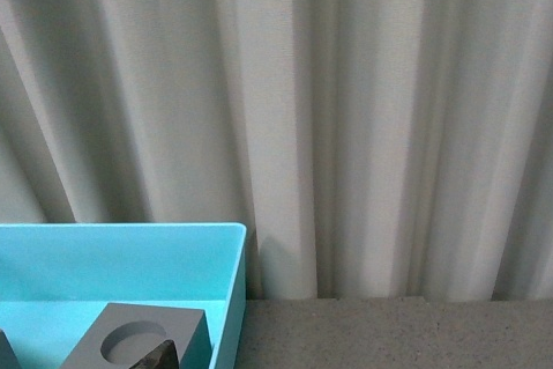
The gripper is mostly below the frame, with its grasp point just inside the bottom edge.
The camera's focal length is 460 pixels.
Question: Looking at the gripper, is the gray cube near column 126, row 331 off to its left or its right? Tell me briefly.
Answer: It's left for the gray cube near column 126, row 331.

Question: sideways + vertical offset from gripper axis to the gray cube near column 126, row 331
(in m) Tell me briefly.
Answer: Move 0.17 m to the left and 0.19 m down.

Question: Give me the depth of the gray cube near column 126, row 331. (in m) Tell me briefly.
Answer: About 0.39 m.

